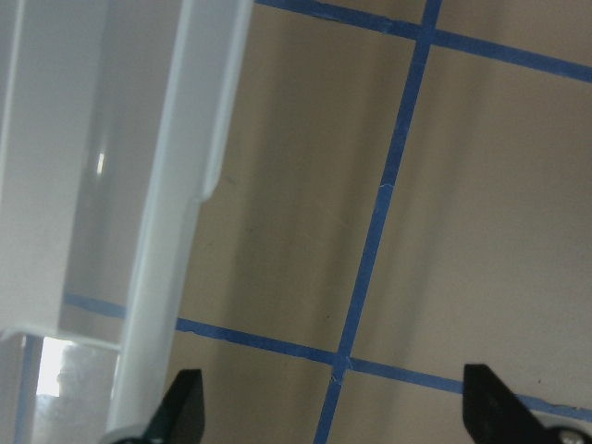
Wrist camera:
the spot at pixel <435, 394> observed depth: 12.9 inches.
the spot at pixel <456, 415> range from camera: 13.0 inches.
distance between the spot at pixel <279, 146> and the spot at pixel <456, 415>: 9.6 inches.
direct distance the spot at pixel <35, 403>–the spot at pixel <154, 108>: 9.8 inches.
